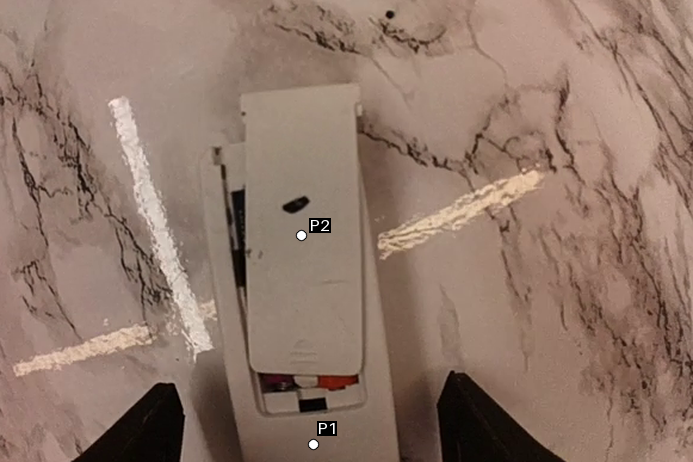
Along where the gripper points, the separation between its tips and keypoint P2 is 0.4 inches.
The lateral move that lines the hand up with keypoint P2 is 0.1 inches to the left.
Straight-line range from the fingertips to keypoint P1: 0.6 inches.
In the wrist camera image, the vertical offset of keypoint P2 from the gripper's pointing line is 1.7 inches up.
